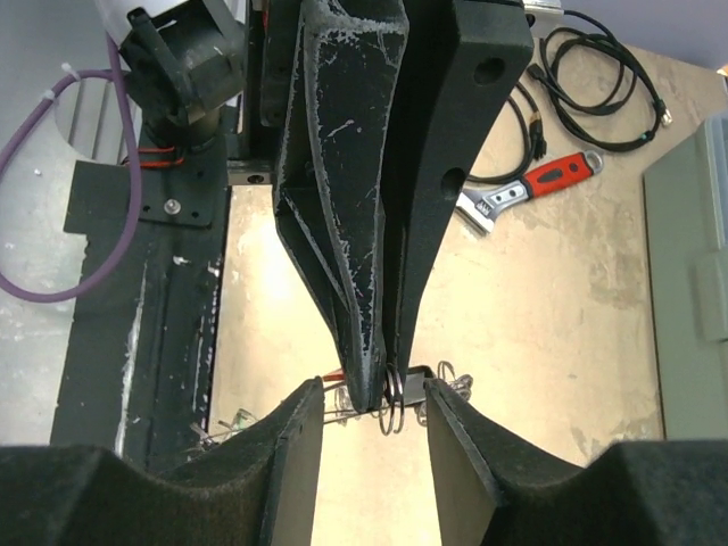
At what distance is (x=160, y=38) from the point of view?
0.336m

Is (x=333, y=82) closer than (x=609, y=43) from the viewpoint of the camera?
Yes

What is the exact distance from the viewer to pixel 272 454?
81mm

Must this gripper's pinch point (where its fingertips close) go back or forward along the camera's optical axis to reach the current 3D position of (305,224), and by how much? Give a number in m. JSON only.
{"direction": "forward", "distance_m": 0.025}

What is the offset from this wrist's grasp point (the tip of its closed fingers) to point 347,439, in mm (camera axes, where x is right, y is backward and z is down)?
(-18, -300, 113)

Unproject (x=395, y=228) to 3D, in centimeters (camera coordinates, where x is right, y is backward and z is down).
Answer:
(0.9, -14.5, -1.3)

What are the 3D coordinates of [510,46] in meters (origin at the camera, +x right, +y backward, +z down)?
(0.033, -0.111, -0.052)

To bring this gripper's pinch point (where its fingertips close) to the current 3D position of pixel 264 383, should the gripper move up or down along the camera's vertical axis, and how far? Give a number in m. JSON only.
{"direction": "down", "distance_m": 0.061}

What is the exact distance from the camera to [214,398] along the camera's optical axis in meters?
0.425

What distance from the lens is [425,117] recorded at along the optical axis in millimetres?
124

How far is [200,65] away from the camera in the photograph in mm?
351

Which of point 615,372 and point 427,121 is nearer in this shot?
point 427,121

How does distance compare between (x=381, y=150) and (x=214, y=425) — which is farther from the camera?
(x=214, y=425)

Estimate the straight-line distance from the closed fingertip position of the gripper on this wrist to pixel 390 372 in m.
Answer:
0.020

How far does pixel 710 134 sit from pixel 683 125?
188mm

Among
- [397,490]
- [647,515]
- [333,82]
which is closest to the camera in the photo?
[647,515]

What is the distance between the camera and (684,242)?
54.2 centimetres

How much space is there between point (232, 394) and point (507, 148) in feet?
1.354

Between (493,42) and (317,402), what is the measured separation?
0.314 feet

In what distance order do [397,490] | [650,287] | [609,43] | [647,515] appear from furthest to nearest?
[609,43]
[650,287]
[397,490]
[647,515]

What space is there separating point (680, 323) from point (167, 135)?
56.2cm

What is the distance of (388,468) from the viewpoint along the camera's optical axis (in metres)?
0.448

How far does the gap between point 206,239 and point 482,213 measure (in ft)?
0.943

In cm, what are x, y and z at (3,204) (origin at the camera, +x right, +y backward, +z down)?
(-29.7, -41.4, -5.7)

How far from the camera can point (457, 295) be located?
0.516 meters

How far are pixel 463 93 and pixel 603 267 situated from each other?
532 millimetres

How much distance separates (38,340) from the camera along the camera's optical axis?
1.296 feet
